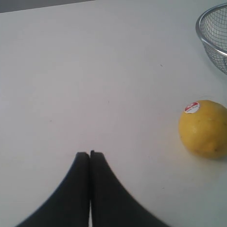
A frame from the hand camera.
<question>What's the forward offset of the lemon near column 208, row 128 from the fingertips along the tool axis in cm?</question>
<answer>11.7 cm</answer>
<question>Determine the left-right offset of the lemon near column 208, row 128 from the fingertips. Answer in cm.</question>
<answer>right by 12.1 cm</answer>
